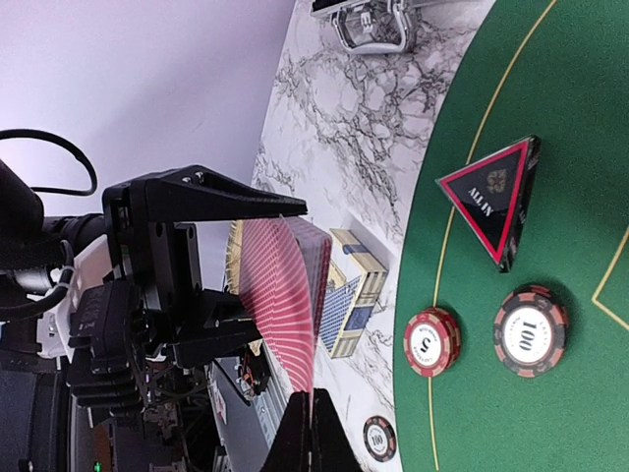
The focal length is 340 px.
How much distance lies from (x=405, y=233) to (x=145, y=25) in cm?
48.6

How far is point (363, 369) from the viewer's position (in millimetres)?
262

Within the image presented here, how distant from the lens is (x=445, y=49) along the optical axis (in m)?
0.19

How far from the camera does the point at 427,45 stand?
20.6cm

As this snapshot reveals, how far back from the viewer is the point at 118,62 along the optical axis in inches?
16.85

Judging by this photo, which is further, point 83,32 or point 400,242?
point 83,32

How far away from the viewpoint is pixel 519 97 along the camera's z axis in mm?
143

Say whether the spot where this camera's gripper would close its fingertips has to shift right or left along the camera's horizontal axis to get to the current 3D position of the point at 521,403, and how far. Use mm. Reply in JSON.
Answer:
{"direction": "right", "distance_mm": 107}

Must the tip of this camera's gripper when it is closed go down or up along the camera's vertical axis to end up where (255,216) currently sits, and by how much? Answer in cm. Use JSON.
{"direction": "up", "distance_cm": 6.0}

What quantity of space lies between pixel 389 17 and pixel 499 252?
21.3 cm

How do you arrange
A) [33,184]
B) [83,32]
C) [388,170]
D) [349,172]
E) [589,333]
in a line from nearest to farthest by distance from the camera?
[589,333]
[388,170]
[349,172]
[83,32]
[33,184]

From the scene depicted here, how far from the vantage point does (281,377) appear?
16.44 inches

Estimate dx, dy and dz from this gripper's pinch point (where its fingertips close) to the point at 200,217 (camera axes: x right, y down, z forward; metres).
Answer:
(-0.052, -0.059, 0.064)

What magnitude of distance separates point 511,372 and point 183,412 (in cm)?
352.9

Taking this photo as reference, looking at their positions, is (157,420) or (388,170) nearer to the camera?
(388,170)

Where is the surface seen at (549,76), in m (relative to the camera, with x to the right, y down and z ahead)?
(0.120, -0.078, 0.125)

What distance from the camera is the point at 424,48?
209 mm

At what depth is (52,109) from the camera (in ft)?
1.37

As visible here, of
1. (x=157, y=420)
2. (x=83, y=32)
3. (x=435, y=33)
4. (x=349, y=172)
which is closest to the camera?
(x=435, y=33)

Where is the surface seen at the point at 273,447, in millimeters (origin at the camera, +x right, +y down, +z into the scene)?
(-7, 47, 64)

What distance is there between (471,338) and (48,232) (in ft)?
0.85

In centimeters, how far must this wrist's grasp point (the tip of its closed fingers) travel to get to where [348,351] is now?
18.9

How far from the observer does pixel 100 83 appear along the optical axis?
0.43 m

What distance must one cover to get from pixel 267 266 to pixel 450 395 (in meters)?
0.13

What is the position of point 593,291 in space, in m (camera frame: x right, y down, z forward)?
(0.123, 0.025, 0.108)

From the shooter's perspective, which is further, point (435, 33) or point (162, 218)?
point (435, 33)

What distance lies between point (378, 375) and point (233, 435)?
1.922ft
